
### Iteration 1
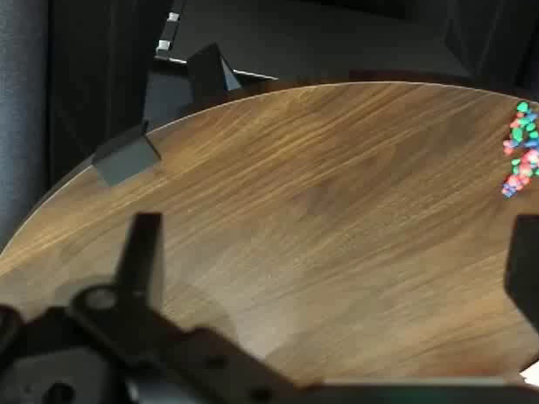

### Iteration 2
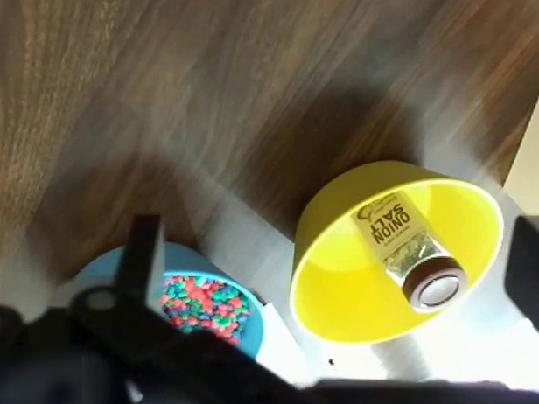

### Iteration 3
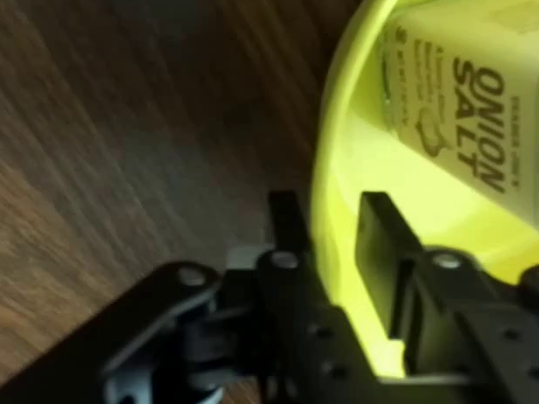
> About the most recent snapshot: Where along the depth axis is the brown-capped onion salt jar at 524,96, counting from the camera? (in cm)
13.8
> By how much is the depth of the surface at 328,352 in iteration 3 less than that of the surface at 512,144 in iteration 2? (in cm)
47.3

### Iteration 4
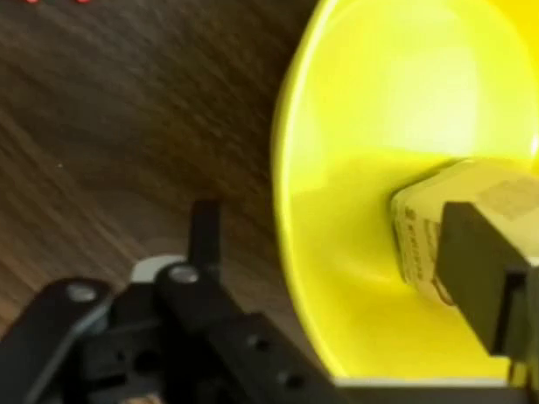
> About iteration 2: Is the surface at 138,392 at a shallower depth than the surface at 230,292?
yes
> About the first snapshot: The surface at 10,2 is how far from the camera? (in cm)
99.8
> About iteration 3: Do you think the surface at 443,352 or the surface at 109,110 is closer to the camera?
surface at 443,352
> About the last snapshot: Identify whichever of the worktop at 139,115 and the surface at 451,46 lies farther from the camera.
surface at 451,46
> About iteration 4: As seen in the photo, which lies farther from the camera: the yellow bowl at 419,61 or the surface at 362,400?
yellow bowl at 419,61
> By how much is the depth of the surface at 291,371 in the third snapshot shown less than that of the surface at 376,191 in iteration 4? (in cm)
16.3
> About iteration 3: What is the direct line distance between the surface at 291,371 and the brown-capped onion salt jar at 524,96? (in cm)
8.3
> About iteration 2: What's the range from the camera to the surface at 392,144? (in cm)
52.0
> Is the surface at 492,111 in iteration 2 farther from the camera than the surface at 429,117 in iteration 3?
yes
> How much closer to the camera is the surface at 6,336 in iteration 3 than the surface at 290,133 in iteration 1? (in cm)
28.9
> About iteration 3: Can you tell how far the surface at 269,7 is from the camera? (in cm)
19.2
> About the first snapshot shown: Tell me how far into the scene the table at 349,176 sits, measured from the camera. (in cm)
51.8
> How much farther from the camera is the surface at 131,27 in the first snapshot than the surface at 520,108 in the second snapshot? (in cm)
71.6
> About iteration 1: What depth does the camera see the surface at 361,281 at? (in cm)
56.8
